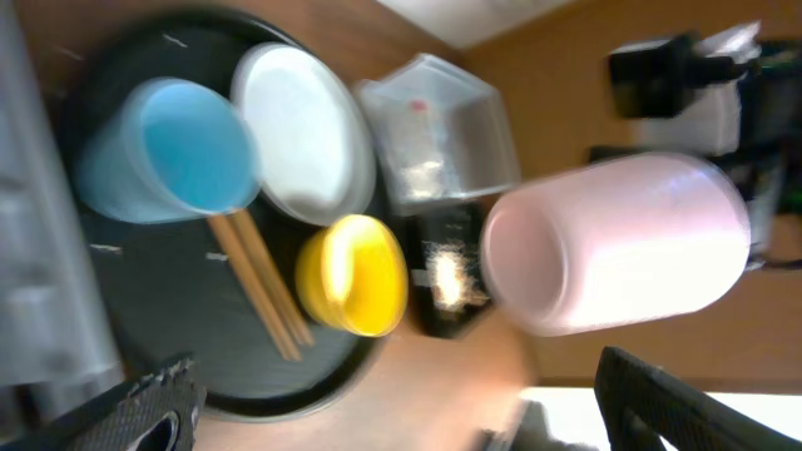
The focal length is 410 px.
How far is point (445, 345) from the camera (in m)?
0.62
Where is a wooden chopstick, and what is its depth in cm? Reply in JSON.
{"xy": [223, 231], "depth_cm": 32.6}
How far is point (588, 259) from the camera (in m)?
0.15
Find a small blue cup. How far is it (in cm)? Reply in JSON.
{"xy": [168, 158], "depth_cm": 26.9}
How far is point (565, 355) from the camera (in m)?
0.88
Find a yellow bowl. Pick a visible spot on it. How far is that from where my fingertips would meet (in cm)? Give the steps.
Where the fingertips would meet: at (398, 370), depth ≈ 9.5 cm
Yellow bowl: at (352, 268), depth ≈ 45.5 cm
Ahead = object depth - fingertip depth = 45.5 - 9.5 = 36.0 cm
Right of the fingertips ≈ -5.4 cm
Down from the fingertips ≈ 1.3 cm
Straight-line distance = sqrt(ahead^2 + right^2 + down^2) = sqrt(36.0^2 + (-5.4)^2 + 1.3^2) = 36.4 cm
